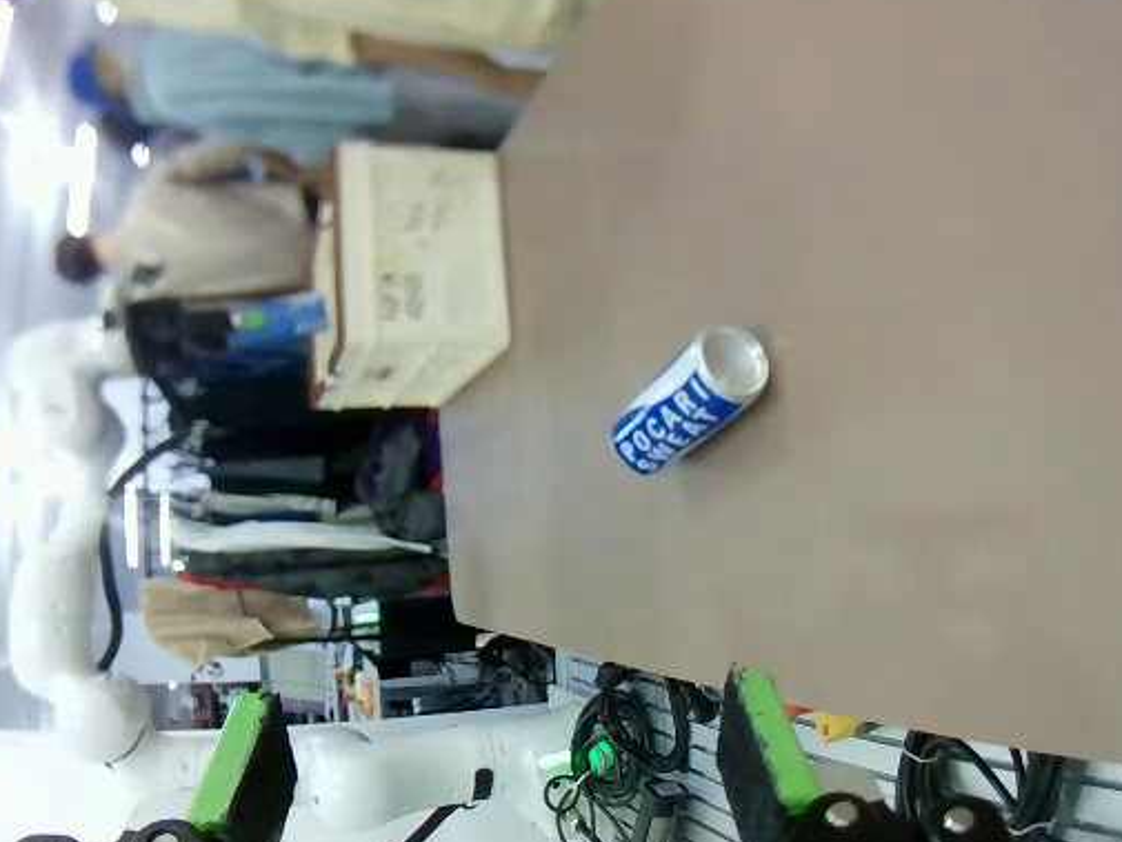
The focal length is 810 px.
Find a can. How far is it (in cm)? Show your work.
Position in the image: (720, 374)
Opposite edges: (662, 372), (720, 430)
Size in pixels = √((720 - 662)² + (430 - 372)²) = 82 px
Real size ≈ 5.3 cm
Distance from the camera = focal length · real size / size in pixels = 810 · 5.3 / 82 = 52.4 cm
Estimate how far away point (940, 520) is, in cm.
34.5
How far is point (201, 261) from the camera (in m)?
2.401
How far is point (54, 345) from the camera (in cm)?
95.2
